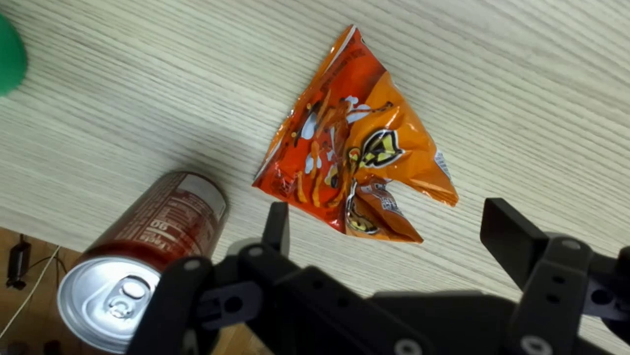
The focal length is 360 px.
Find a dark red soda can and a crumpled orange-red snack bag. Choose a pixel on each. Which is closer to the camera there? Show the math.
Dark red soda can: at (168, 216), depth ~ 18.8 cm
Crumpled orange-red snack bag: at (320, 163), depth ~ 21.0 cm
Depths: 18.8 < 21.0
Closer: dark red soda can
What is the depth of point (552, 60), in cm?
23.2
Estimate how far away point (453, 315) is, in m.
0.09
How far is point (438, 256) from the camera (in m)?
0.28
